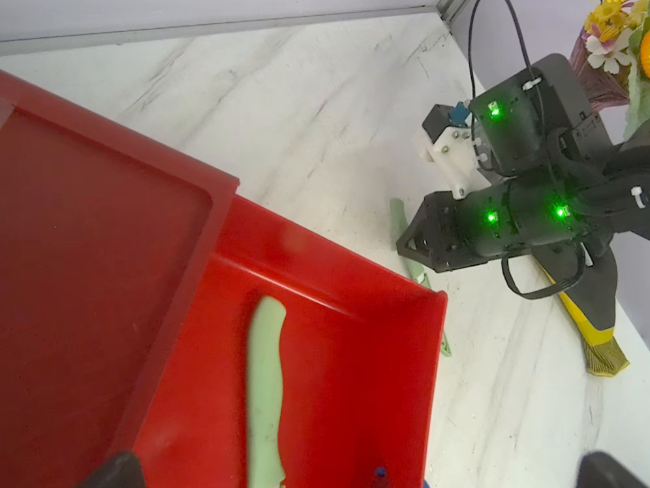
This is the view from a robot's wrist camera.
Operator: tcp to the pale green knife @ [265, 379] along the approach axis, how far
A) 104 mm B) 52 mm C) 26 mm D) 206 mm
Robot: A
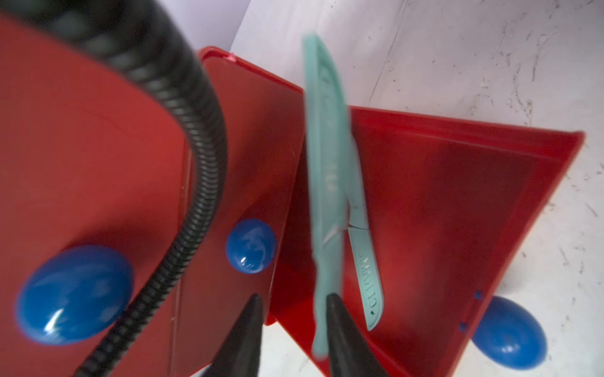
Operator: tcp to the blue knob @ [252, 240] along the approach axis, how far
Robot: 23 mm.
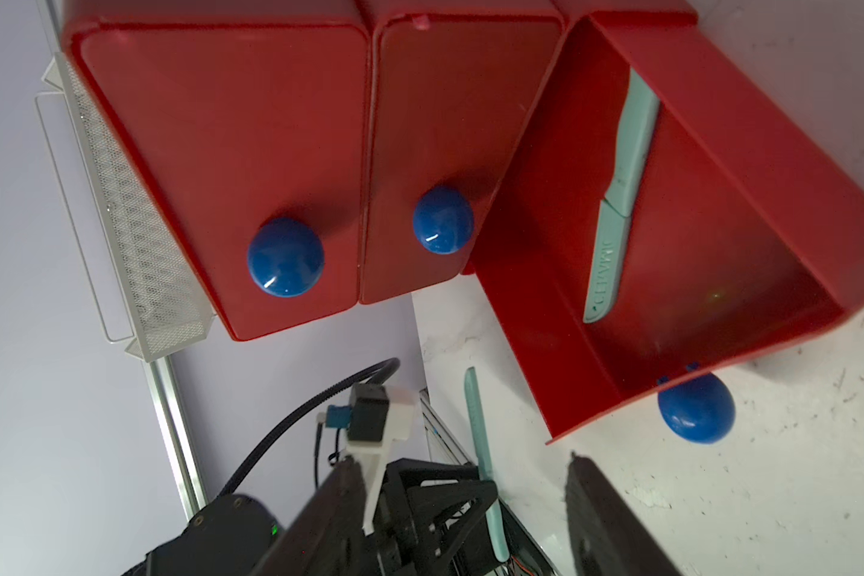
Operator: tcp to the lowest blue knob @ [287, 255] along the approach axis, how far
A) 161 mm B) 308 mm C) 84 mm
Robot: C
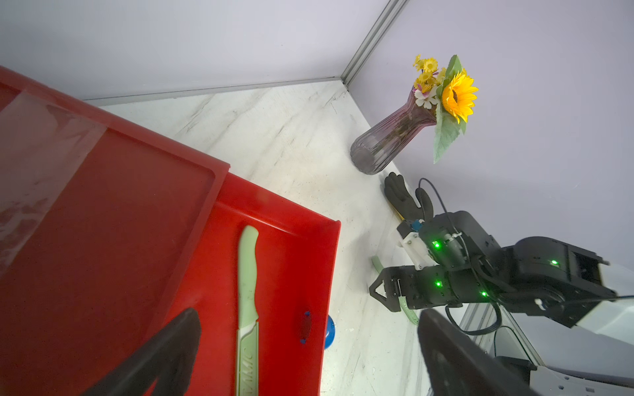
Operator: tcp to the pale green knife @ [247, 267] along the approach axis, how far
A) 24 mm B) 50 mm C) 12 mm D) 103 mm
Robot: D
